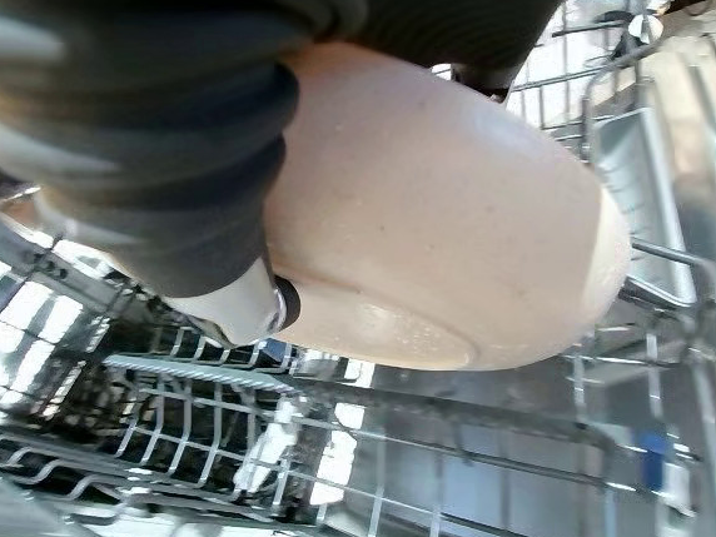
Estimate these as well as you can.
the spot at pixel [177, 149] vs the spot at pixel [523, 346], which is further away
Answer in a sentence.
Looking at the spot at pixel [177, 149] and the spot at pixel [523, 346], the one further back is the spot at pixel [523, 346].
the spot at pixel [492, 95] vs the spot at pixel [303, 115], which is further away
Answer in a sentence.
Looking at the spot at pixel [492, 95] and the spot at pixel [303, 115], the one further back is the spot at pixel [492, 95].
the spot at pixel [434, 299] vs the spot at pixel [83, 237], which is further away
Answer in a sentence.
Looking at the spot at pixel [434, 299] and the spot at pixel [83, 237], the one further back is the spot at pixel [434, 299].
What distance separates the spot at pixel [227, 259] from the spot at pixel [303, 115]? [cm] Answer in a sentence.
The distance from the spot at pixel [227, 259] to the spot at pixel [303, 115] is 3.2 cm.
Checking: how far is the spot at pixel [177, 149] from the spot at pixel [523, 346]? [cm] Answer in a sentence.
The actual distance between the spot at pixel [177, 149] and the spot at pixel [523, 346] is close to 11.2 cm.
